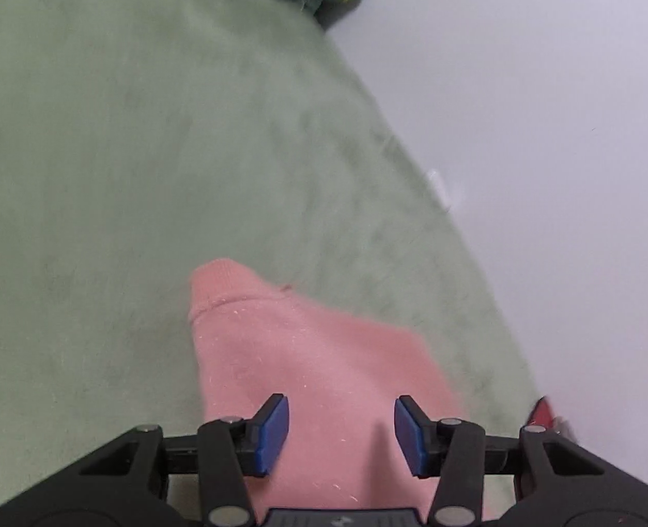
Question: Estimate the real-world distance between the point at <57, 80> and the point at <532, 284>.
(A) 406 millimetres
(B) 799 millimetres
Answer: (B)

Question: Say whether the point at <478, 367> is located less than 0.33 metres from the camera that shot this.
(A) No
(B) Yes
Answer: (A)

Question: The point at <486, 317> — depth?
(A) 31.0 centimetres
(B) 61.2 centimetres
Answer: (B)

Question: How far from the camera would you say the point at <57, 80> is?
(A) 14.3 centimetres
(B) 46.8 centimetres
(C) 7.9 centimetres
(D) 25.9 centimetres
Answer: (D)

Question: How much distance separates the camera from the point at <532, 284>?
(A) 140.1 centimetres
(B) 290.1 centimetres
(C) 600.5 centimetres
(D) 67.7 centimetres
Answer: (D)

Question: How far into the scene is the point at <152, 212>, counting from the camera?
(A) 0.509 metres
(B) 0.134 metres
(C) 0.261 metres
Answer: (C)

